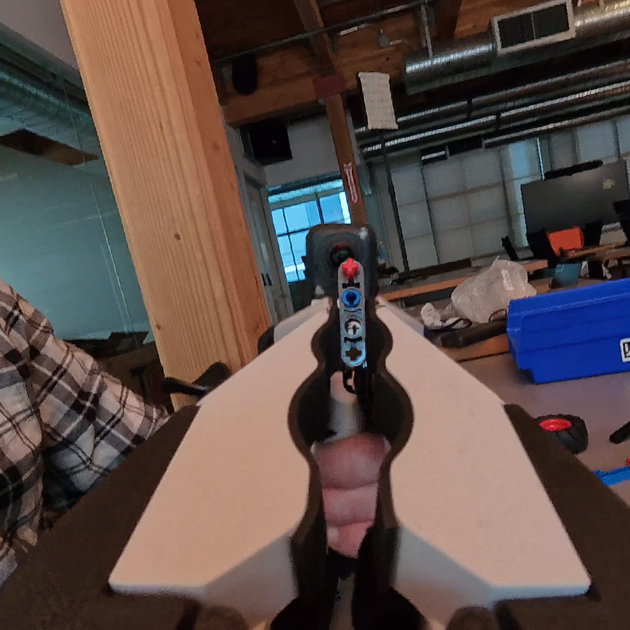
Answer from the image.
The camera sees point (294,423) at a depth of 89 millimeters.
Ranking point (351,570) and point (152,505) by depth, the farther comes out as point (351,570).
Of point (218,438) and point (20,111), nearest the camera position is point (218,438).
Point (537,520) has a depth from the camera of 67 millimeters.
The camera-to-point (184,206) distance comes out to 882 millimeters.
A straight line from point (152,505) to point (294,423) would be 27 millimeters long.
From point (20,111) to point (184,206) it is 3264 millimeters.
